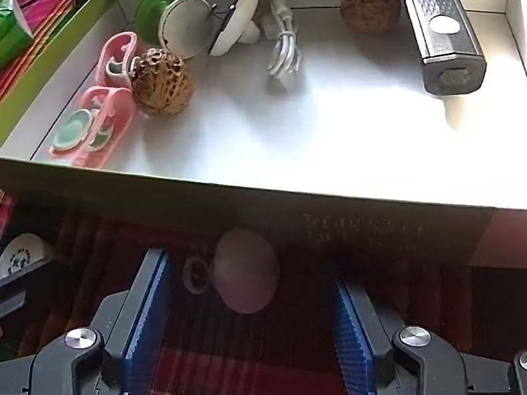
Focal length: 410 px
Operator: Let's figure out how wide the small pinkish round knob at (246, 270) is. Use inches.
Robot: ~0.8 inches.
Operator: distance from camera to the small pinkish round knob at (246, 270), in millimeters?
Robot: ~113 millimeters.
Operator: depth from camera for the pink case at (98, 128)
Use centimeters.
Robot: ~17.3 centimeters.
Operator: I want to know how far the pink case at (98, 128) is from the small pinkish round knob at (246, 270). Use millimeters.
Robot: ~99 millimeters.
